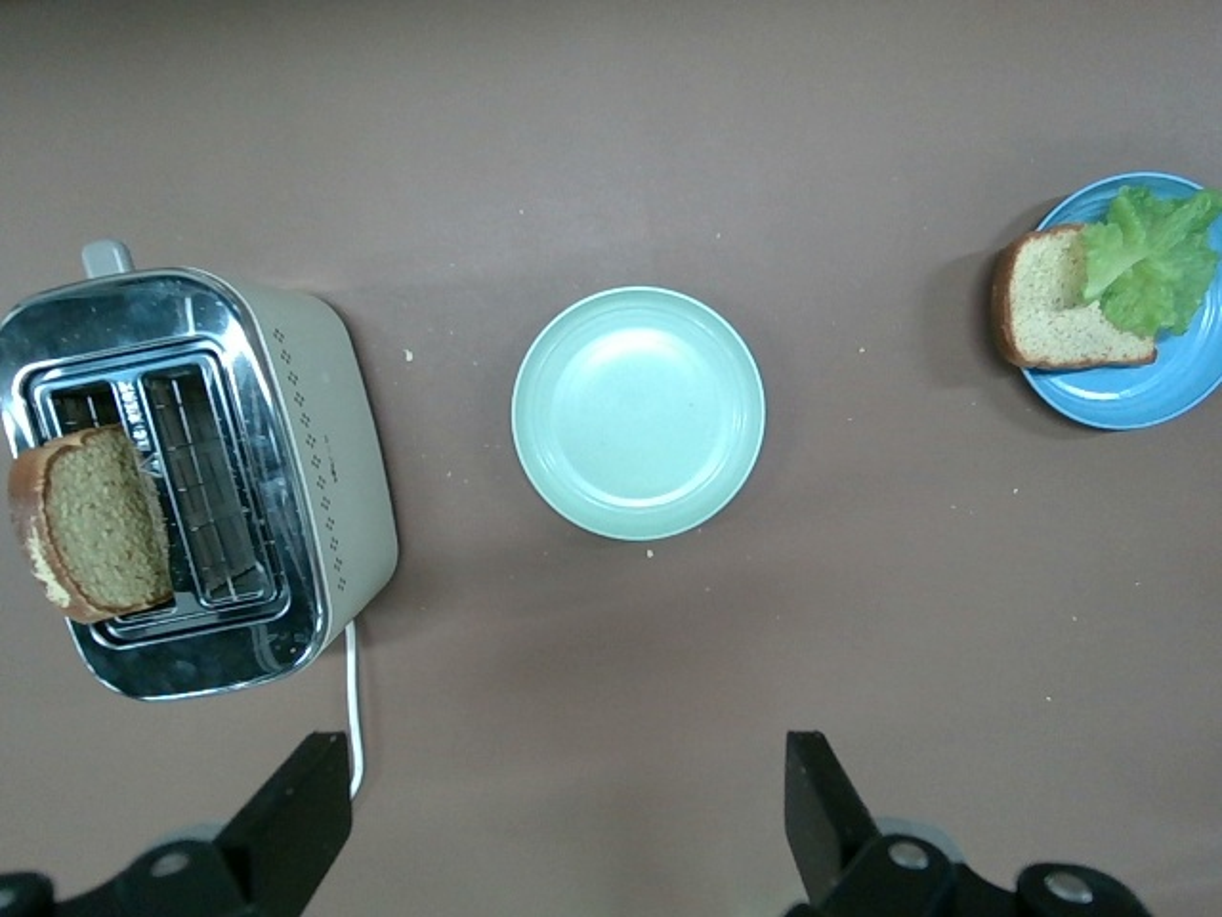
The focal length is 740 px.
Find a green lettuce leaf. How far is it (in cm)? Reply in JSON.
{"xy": [1152, 262], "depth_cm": 55.6}
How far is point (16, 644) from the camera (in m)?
0.618
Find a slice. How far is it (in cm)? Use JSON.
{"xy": [1045, 329], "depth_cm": 56.3}
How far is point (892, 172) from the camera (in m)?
0.583
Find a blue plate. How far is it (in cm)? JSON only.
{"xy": [1114, 396], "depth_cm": 60.3}
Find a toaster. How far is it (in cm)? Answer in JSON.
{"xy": [231, 383], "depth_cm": 41.3}
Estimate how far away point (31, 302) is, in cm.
40.4
